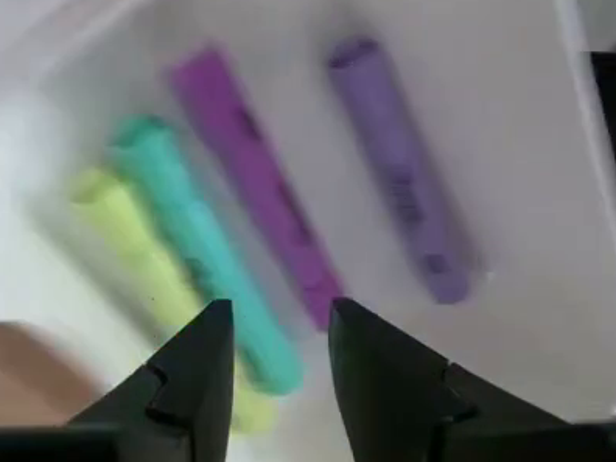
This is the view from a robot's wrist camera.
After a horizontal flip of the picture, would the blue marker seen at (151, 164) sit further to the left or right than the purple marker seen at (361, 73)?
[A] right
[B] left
[A]
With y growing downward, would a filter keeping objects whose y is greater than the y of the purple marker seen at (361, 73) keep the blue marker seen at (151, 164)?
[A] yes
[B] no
[A]
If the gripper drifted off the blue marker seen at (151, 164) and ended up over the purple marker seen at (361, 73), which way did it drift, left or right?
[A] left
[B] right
[B]
